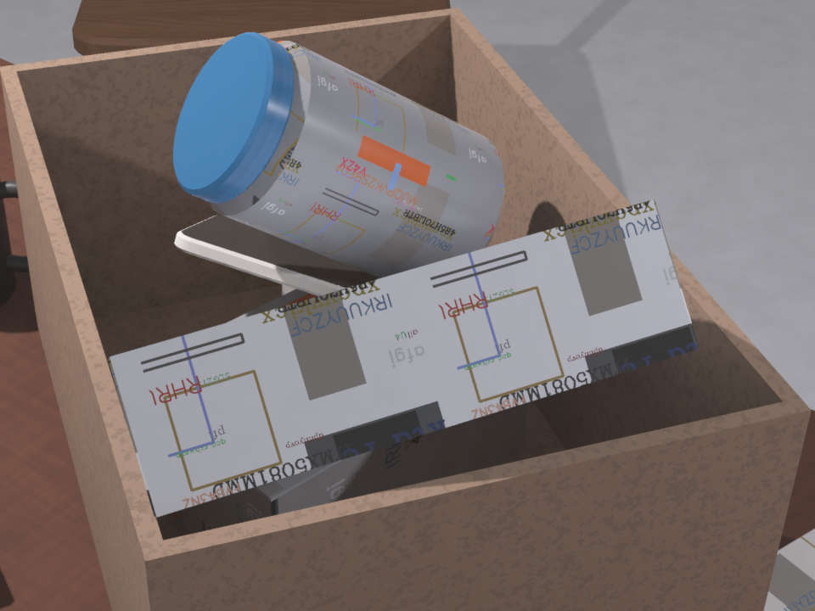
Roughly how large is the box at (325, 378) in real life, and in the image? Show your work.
True size: about 20.8 cm
Edge pixels: (131, 437), (676, 274)
Apparent size = sqrt((676 - 131)^2 + (437 - 274)^2) = 569 px
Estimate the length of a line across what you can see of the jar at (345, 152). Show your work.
True size: about 8.3 cm
Edge pixels: (300, 245), (379, 85)
Apparent size = sqrt((379 - 300)^2 + (245 - 85)^2) = 178 px
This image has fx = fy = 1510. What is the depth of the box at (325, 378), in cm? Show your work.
Depth = focal length * true size / apparent size = 1510 * 20.8 / 569 = 55.2 cm
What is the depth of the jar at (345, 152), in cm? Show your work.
Depth = focal length * true size / apparent size = 1510 * 8.3 / 178 = 70.4 cm
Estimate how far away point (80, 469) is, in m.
0.76
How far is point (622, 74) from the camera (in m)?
2.67
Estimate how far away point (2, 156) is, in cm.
105.5
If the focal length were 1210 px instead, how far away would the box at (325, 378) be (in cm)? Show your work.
Depth = focal length * true size / apparent size = 1210 * 20.8 / 569 = 44.2 cm
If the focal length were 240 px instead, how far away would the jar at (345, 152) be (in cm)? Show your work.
Depth = focal length * true size / apparent size = 240 * 8.3 / 178 = 11.2 cm
